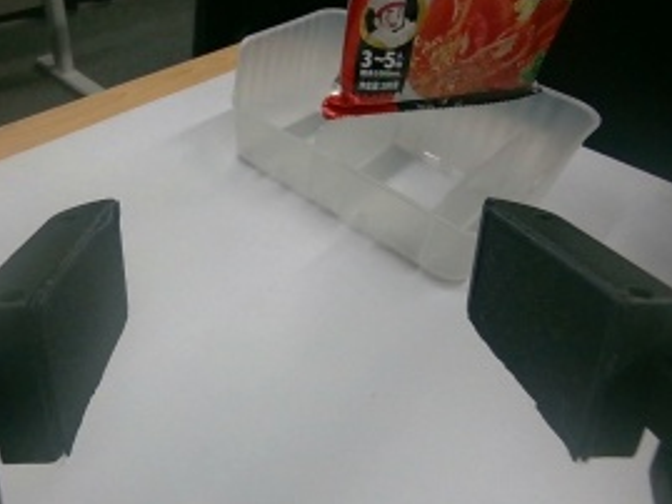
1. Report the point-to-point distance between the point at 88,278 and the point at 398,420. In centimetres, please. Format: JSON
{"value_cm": 24.2}
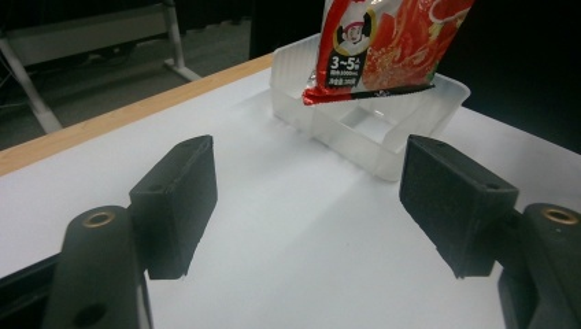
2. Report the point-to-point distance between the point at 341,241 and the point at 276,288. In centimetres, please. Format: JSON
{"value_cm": 8.3}
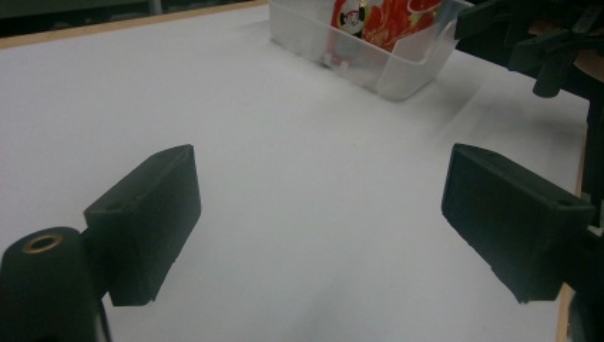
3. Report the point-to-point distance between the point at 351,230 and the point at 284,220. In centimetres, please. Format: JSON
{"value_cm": 4.7}
